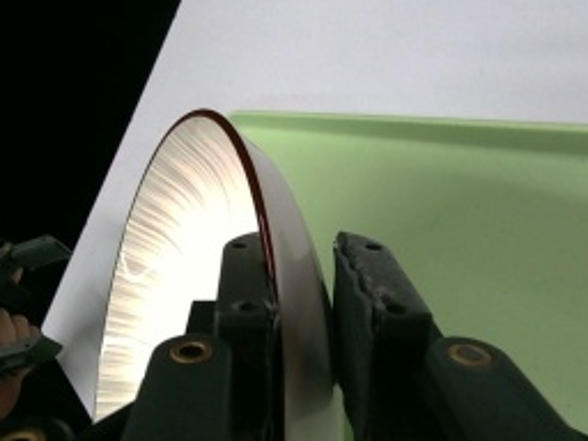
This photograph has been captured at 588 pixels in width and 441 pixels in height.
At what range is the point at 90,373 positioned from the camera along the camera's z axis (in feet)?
1.329

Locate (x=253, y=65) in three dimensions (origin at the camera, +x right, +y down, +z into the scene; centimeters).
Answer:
(-3.1, -11.6, 37.6)

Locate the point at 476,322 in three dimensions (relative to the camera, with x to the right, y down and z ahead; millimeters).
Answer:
(68, 38, 192)

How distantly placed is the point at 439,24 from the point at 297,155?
101mm

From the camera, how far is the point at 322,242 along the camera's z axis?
26.4 cm

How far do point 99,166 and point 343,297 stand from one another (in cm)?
103.4

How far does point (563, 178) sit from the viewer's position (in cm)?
18.6

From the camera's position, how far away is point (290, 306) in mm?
82

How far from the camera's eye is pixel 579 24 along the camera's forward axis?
204mm

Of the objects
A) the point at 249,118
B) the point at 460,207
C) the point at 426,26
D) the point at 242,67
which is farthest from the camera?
the point at 242,67

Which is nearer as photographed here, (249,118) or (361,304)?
(361,304)

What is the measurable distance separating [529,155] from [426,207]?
0.046 metres

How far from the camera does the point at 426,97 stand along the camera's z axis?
0.249 metres

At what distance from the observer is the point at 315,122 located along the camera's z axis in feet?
0.938

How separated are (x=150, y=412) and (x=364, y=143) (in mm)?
221

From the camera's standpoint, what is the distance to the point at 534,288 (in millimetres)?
182

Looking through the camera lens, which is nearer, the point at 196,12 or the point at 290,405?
the point at 290,405

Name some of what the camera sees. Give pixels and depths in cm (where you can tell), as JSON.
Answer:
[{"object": "tray", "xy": [547, 246], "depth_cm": 18.2}, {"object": "plate", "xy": [166, 260]}]
